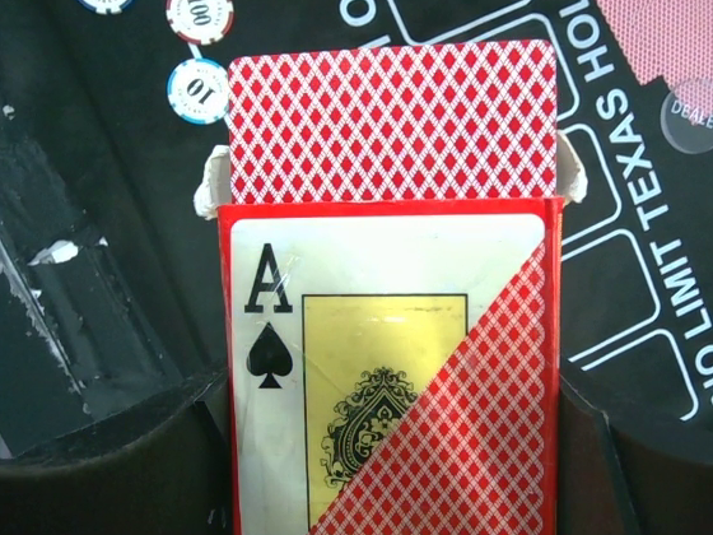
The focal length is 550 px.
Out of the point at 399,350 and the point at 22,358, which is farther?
the point at 22,358

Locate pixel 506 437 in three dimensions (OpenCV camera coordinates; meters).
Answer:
(0.024, 0.027, 0.085)

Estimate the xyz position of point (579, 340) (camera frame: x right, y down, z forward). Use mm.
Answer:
(158, 52, 377)

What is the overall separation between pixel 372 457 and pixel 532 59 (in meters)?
0.08

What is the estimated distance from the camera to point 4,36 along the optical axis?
348 mm

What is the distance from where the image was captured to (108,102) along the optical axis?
0.35 meters

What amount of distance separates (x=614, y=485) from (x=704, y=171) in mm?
409

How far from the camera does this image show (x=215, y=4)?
0.35m

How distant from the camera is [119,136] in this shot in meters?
0.35

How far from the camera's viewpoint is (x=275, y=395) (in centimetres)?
10.6

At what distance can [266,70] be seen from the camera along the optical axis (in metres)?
0.11

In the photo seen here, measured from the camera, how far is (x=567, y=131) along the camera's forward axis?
36.5cm

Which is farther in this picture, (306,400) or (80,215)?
(80,215)

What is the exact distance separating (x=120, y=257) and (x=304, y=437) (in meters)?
0.29

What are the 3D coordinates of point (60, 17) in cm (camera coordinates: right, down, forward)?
(-17.8, -15.1, 34.8)

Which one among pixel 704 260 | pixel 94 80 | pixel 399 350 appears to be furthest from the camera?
pixel 704 260

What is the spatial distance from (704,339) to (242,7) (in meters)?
0.39

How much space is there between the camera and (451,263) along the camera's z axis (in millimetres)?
101

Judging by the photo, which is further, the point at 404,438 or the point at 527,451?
the point at 404,438

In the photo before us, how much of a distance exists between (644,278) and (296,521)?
34.7 cm

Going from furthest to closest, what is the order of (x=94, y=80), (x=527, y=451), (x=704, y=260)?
(x=704, y=260), (x=94, y=80), (x=527, y=451)

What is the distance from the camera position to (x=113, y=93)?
35.3cm
